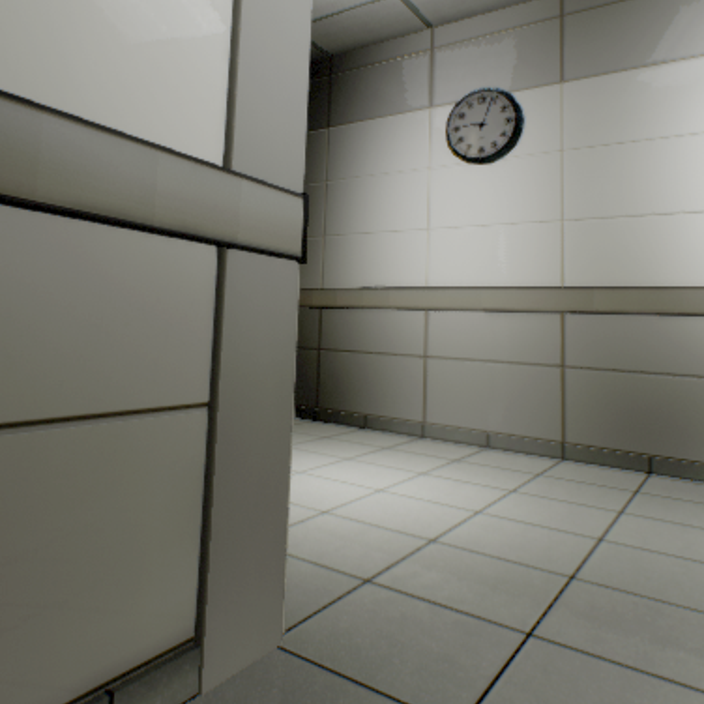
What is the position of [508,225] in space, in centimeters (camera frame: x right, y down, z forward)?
(113, -95, 441)

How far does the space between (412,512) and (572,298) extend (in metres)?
2.08

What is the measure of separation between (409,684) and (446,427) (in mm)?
3232

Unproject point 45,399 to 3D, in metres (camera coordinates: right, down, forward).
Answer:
(-0.54, 0.08, 1.03)

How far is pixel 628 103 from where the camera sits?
13.0 ft

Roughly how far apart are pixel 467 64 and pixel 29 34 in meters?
4.25

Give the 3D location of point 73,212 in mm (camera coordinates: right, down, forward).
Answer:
(-488, -245, 985)

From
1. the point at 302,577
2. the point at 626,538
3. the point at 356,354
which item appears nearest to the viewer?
the point at 302,577

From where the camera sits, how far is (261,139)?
1.42m

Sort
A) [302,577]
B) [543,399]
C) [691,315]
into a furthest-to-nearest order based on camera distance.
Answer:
[543,399], [691,315], [302,577]

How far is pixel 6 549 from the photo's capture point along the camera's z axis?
3.28ft

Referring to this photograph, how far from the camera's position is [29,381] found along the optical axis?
998 millimetres

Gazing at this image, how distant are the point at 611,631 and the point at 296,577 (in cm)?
91

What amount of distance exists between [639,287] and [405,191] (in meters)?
1.85

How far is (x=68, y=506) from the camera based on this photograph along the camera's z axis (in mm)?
1092

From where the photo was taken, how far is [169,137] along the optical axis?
1207 mm

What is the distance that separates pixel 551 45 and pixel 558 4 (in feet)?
1.00

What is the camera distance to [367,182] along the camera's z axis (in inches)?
197

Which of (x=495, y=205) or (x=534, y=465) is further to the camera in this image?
(x=495, y=205)

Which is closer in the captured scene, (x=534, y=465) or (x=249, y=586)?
(x=249, y=586)

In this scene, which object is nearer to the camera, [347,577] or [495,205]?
[347,577]

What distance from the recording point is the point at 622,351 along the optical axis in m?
4.07

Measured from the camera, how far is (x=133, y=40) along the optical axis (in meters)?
1.10
